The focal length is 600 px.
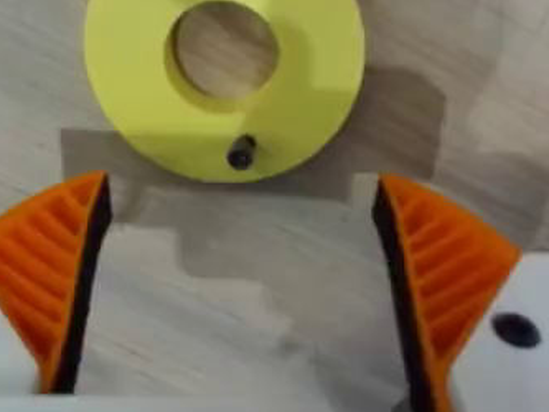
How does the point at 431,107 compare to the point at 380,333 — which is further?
the point at 380,333

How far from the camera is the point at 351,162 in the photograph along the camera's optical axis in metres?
0.223

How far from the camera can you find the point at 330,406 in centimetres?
28.5

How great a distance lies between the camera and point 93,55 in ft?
0.616

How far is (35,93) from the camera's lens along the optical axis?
210mm

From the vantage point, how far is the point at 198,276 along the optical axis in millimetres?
250

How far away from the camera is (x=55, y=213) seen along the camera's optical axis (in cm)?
17.8

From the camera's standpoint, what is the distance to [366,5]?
0.637 ft

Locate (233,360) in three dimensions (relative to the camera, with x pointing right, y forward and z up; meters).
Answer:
(-0.019, 0.273, -0.068)

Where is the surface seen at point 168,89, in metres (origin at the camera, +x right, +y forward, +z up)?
(-0.035, 0.193, 0.038)

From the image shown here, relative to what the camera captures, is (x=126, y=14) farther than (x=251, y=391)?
No

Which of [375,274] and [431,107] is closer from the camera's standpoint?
[431,107]

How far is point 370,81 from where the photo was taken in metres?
0.207

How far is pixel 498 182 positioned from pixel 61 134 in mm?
161

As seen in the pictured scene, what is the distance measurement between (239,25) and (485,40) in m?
0.080

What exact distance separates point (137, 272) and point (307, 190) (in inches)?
3.14

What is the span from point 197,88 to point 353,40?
56 millimetres
